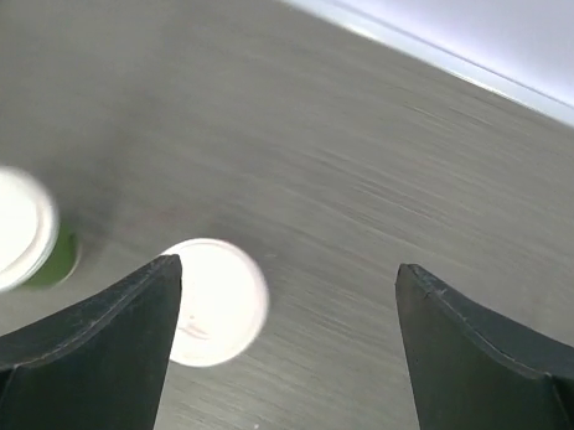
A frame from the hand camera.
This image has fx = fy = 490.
Query: distance camera the surface at 51,16
Result: It's about 0.504 m away.
Query: distance camera the surface at 456,162
Result: It's about 0.504 m away.
Query: distance camera the surface at 239,186
Result: It's about 0.476 m away.
Query: distance camera the surface at 481,208
Result: It's about 0.493 m away.
Query: distance camera the surface at 433,272
Result: It's about 0.472 m away.
